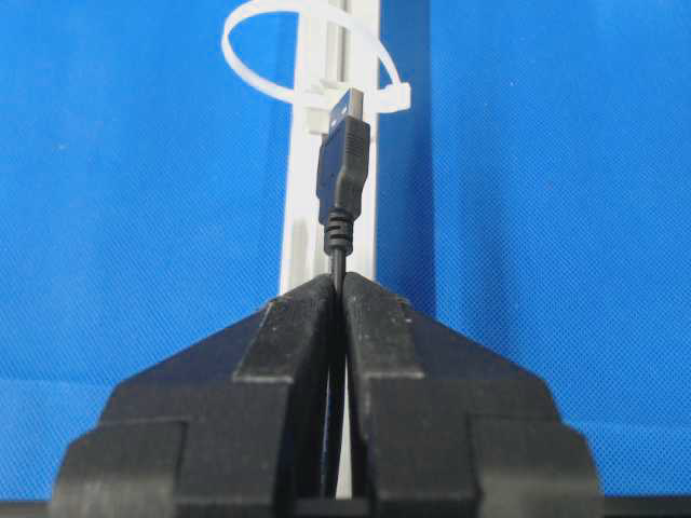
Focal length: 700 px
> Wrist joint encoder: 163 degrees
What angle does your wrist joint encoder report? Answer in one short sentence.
My wrist joint encoder reads 163 degrees.
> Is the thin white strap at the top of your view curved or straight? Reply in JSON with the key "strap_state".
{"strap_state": "curved"}
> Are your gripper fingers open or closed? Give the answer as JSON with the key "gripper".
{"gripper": "closed"}
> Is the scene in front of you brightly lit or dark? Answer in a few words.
Brightly lit
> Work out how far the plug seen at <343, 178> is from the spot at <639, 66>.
Around 0.183 m
